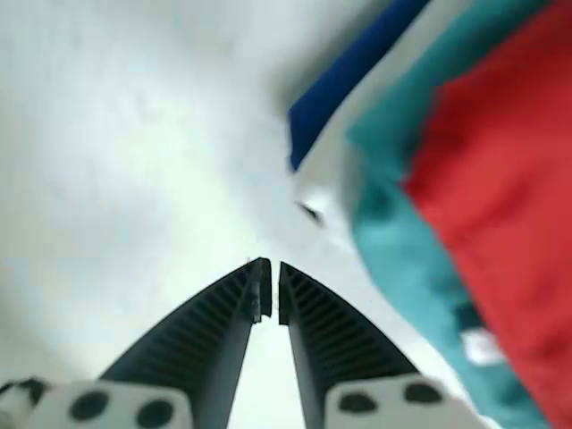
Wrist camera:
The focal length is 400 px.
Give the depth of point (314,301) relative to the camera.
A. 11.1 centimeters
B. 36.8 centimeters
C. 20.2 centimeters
A
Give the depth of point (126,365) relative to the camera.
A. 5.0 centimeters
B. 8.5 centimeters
B
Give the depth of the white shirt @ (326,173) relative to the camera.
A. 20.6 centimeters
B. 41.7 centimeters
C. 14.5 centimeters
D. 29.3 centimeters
C
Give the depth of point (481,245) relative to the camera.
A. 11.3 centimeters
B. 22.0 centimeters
A
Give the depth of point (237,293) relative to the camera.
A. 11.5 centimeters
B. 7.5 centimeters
A
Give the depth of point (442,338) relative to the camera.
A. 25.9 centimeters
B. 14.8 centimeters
B
